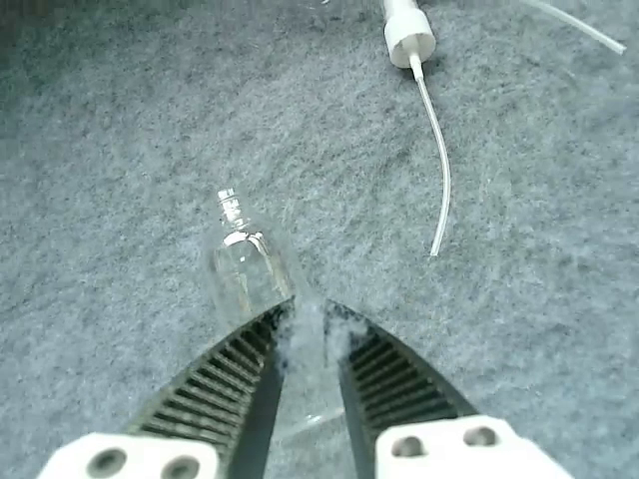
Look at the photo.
For this image, determine the depth of the surface at column 50, row 69. [meters] Answer in JSON.
Answer:
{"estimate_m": 0.293}
Estimate depth: the surface at column 233, row 239. [meters] Answer in JSON.
Answer:
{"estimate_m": 0.231}
the depth at the surface at column 271, row 277 in meters? Answer in JSON.
Answer:
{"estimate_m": 0.222}
How far is it from the surface at column 233, row 239 over to the surface at column 418, row 235 in meters? Answer in JSON.
Answer:
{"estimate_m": 0.093}
Which would the camera see as farther away: the surface at column 132, row 438 or the surface at column 313, row 393? Answer in JSON.
Answer:
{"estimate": "surface at column 313, row 393"}
Find the distance between the surface at column 253, row 30 and the camera. [meters] Answer in JSON.
Answer:
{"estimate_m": 0.263}
Report the depth value at the surface at column 418, row 235. [meters] Answer in JSON.
Answer:
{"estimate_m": 0.211}
